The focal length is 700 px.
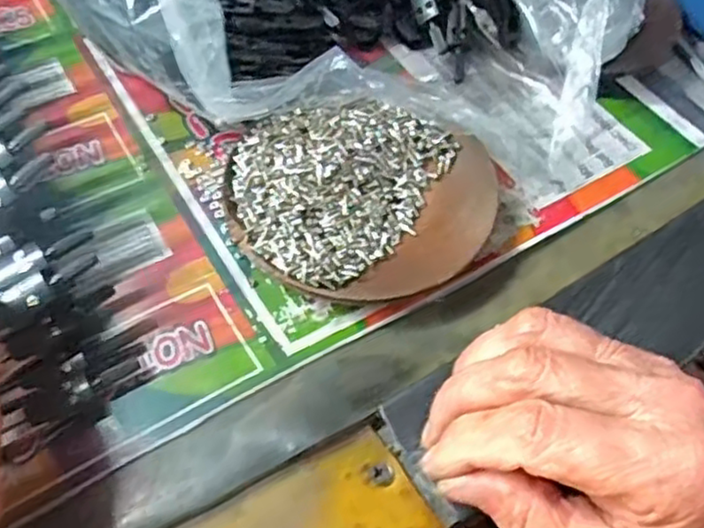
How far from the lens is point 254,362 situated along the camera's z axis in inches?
10.47

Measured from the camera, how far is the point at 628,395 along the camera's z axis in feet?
0.661

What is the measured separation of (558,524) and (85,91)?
0.286 m

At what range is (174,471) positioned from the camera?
24.2 centimetres

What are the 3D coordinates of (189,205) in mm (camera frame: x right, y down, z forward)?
(-72, -26, 310)

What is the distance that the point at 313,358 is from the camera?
26.8cm

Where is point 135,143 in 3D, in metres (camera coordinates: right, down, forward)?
(-0.102, -0.056, 0.328)

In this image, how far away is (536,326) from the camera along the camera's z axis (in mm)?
221

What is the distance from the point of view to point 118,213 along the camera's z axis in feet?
1.003

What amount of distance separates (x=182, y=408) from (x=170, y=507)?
0.117 ft

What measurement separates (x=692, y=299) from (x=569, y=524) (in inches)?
4.93

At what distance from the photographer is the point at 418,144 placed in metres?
0.315

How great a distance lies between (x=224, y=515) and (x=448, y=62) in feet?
0.821

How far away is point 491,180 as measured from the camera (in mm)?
305

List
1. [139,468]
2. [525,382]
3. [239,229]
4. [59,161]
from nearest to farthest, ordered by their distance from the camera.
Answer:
[525,382] → [139,468] → [239,229] → [59,161]

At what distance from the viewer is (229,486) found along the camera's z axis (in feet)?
0.786

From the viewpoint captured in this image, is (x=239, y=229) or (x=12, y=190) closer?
(x=12, y=190)

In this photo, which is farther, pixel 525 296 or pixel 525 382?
pixel 525 296

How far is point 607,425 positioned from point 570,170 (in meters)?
0.167

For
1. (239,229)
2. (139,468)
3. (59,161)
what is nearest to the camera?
(139,468)

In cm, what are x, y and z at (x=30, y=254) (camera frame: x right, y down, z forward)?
(-11.8, -0.3, 25.5)

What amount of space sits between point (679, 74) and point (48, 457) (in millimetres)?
356

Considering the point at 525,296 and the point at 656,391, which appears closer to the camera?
the point at 656,391
